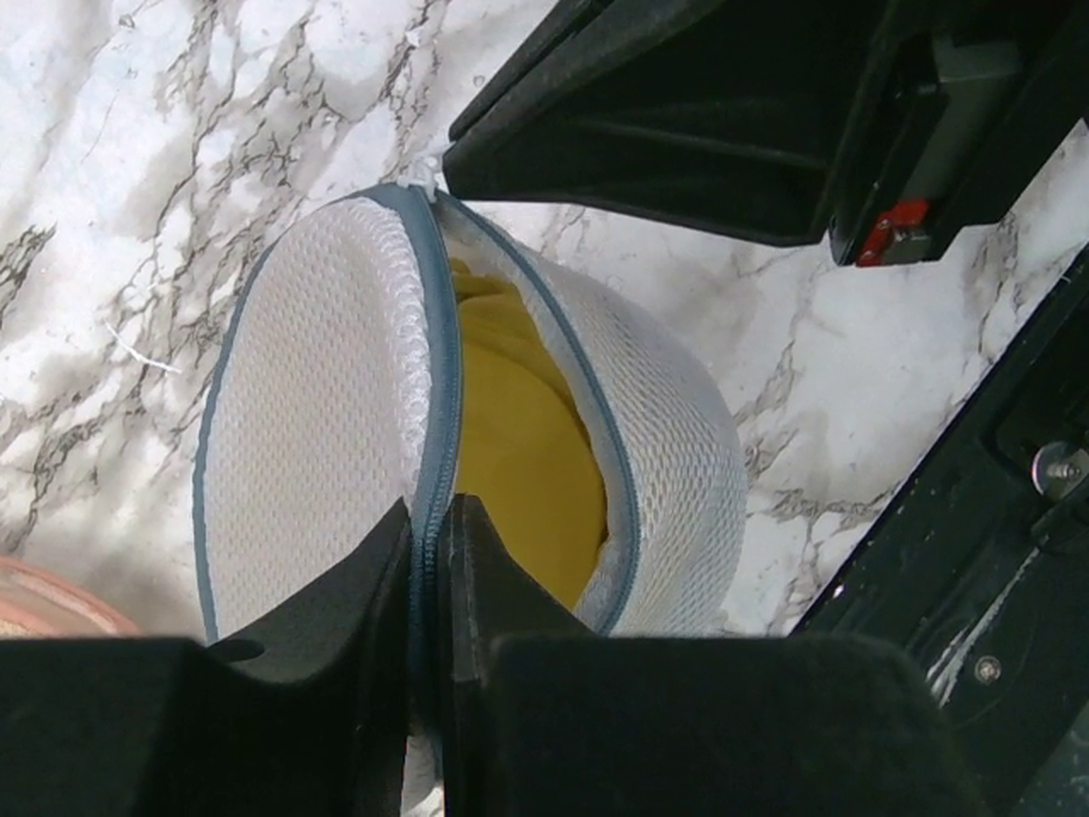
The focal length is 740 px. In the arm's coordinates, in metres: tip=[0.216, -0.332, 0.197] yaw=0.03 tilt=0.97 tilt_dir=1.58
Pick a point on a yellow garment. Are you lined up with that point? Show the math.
Yellow garment: at (524, 455)
Where the gripper would land if lowered straight down: (433, 499)
Offset right in the image ≈ 0.021 m
Offset up in the image ≈ 0.012 m
Image right, in the arm's axes = (cos(yaw), sin(yaw)) = (cos(0.03), sin(0.03)) = (1.000, 0.030)
Image up, in the arm's axes = (-sin(yaw), cos(yaw)) = (-0.030, 1.000)
Move = offset right · image right + offset up · image up = 0.021 · (1.000, 0.030) + 0.012 · (-0.030, 1.000) = (0.021, 0.013) m
Target = tip + move = (0.216, -0.332) + (0.021, 0.013) = (0.237, -0.319) m
Distance to move = √(0.021² + 0.013²) = 0.025 m
Lined up (within 0.02 m)? 0.025 ≥ 0.02, so no
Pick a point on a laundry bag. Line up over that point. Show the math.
Laundry bag: at (334, 399)
Where the gripper would land if lowered straight down: (433, 499)
Offset right in the image ≈ -0.024 m
Offset up in the image ≈ 0.026 m
Image right, in the arm's axes = (cos(yaw), sin(yaw)) = (cos(0.03), sin(0.03)) = (1.000, 0.030)
Image up, in the arm's axes = (-sin(yaw), cos(yaw)) = (-0.030, 1.000)
Move = offset right · image right + offset up · image up = -0.024 · (1.000, 0.030) + 0.026 · (-0.030, 1.000) = (-0.025, 0.025) m
Target = tip + move = (0.216, -0.332) + (-0.025, 0.025) = (0.191, -0.307) m
Distance to move = √((-0.025)² + 0.025²) = 0.035 m
Lined up to begin with (within 0.02 m)? 0.035 ≥ 0.02, so no
